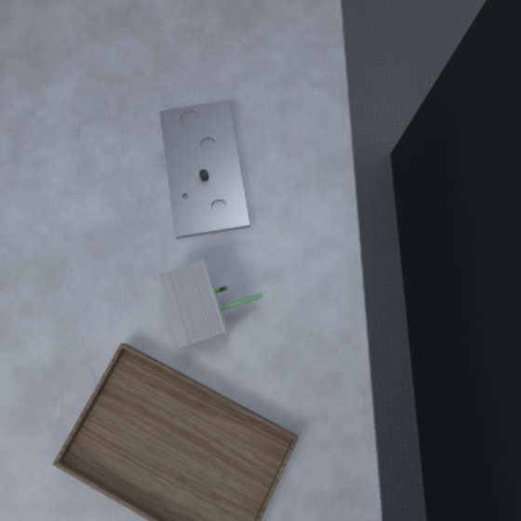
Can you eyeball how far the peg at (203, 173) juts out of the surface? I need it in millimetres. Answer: 12 millimeters
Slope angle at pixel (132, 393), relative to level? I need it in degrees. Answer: 0°
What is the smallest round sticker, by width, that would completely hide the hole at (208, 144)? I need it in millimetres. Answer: 20 millimeters
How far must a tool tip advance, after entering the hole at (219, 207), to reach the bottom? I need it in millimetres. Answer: 6 millimeters
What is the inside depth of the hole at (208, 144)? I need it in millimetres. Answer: 5 millimeters
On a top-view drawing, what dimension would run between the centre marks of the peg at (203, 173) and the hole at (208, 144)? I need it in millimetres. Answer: 46 millimeters
